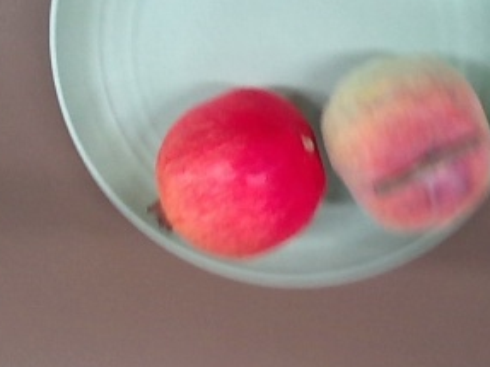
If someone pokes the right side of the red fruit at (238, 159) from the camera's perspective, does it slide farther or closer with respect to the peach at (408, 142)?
farther
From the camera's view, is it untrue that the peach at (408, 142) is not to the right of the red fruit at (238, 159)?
yes
